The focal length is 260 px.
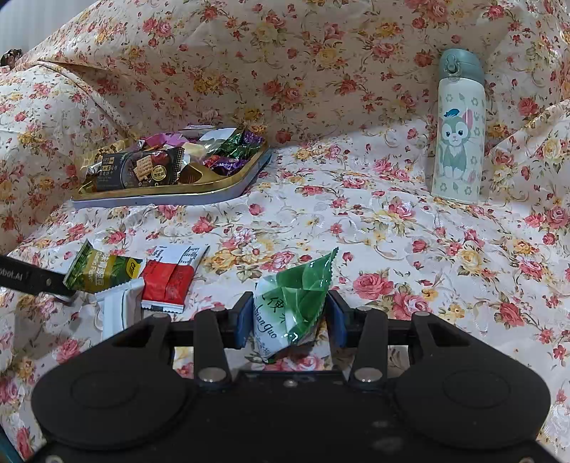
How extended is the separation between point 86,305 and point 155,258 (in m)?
0.078

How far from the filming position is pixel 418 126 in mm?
323

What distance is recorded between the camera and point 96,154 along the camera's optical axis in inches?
13.49

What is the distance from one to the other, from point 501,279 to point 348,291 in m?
0.129

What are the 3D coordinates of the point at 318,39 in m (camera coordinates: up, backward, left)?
(0.245, -0.271, -0.033)

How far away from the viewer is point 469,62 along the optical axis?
8.29 inches

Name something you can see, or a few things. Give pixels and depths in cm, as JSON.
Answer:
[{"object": "pale cartoon-cat bottle", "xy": [458, 132], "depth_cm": 24.2}, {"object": "white bar", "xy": [116, 312], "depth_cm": 13.6}, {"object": "green pea packet", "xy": [102, 272], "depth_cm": 16.4}, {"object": "flowered cloth", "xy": [356, 221], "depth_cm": 23.7}]

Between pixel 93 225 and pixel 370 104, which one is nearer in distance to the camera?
pixel 93 225

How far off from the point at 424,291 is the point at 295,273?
0.096 m

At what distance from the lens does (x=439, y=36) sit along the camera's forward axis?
22.2 centimetres

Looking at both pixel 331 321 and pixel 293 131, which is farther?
pixel 293 131

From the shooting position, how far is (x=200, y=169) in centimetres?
27.8

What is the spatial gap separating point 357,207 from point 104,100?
0.493 metres

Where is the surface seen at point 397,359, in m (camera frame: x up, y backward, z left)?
(-0.064, -0.117, -0.054)

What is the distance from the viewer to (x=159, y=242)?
235 mm

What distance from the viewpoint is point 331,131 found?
1.268 ft

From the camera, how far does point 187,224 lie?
0.839 feet

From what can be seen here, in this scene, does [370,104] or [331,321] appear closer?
[331,321]
